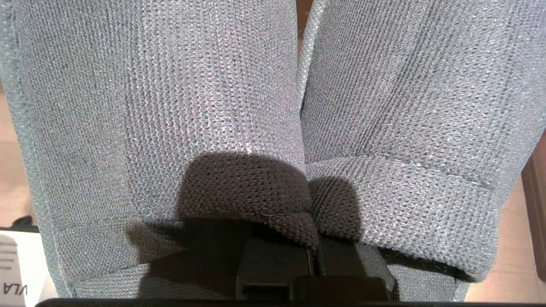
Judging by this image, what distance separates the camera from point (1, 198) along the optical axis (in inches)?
23.93

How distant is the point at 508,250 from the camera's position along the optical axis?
2.096 feet

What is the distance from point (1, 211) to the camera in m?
0.600

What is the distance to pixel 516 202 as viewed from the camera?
67.6cm

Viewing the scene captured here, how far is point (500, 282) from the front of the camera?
24.26 inches

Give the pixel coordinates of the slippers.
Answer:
[170,111]

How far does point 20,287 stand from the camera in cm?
34.8
